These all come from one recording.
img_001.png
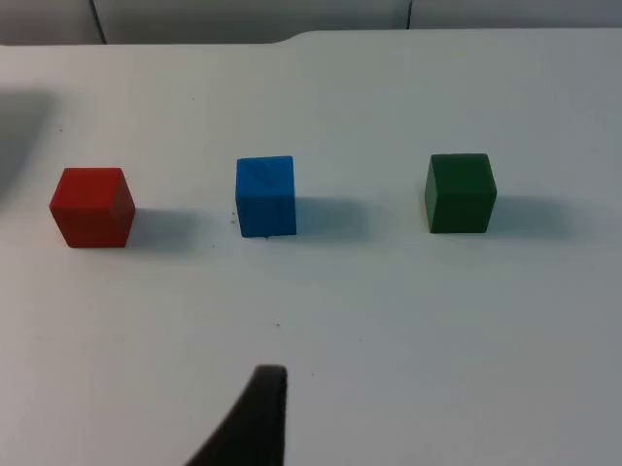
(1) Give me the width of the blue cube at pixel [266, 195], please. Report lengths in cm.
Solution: 4.9 cm or so.
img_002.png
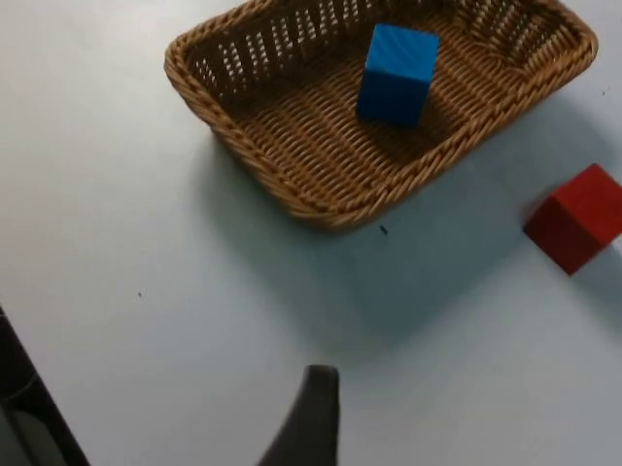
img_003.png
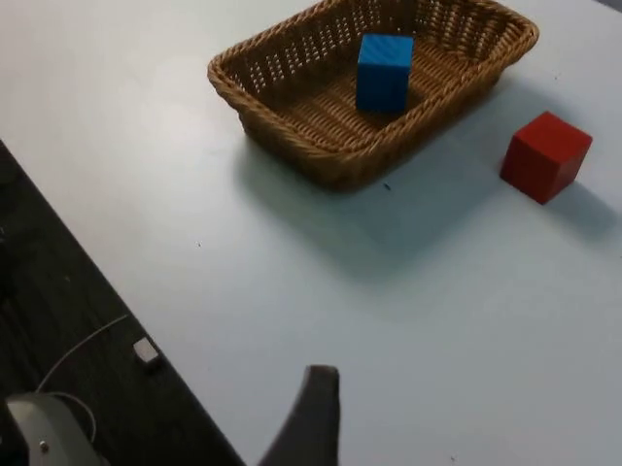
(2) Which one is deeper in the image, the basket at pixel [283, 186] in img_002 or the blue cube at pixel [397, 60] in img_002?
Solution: The blue cube is farther.
